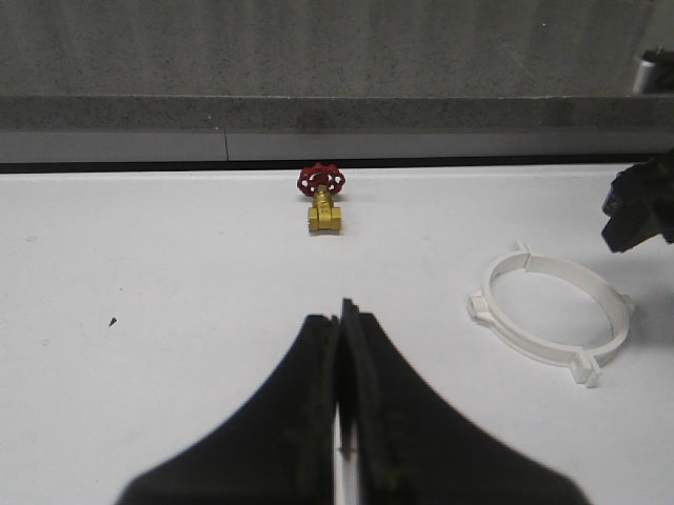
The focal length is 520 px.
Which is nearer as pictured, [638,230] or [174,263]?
[638,230]

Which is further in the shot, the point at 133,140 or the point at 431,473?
the point at 133,140

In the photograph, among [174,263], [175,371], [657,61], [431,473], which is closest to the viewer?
[431,473]

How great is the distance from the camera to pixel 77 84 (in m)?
0.561

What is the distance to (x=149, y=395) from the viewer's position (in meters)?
0.385

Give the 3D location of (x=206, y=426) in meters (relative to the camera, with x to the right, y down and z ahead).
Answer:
(-0.093, 0.140, 0.367)

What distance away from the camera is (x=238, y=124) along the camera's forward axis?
576mm

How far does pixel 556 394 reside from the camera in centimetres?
39.8

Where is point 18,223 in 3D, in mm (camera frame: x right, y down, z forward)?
(-324, -6, 528)

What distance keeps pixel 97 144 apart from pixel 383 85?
33.2 cm

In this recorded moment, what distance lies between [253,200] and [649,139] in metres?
0.500

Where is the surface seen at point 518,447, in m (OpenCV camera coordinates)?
(0.126, 0.153, 0.364)

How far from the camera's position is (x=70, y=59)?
0.607 m

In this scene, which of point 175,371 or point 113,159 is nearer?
point 175,371

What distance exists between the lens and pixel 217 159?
61.9cm

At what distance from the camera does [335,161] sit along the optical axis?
63.8cm

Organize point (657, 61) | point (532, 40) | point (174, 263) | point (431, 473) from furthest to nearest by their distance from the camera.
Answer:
point (532, 40) → point (174, 263) → point (657, 61) → point (431, 473)

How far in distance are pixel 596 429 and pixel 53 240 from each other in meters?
0.503

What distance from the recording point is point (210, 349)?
0.418 m

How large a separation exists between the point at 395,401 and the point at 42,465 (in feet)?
1.163

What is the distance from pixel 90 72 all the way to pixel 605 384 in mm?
597

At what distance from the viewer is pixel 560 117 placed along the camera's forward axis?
1.971 feet

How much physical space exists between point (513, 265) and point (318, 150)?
264 millimetres
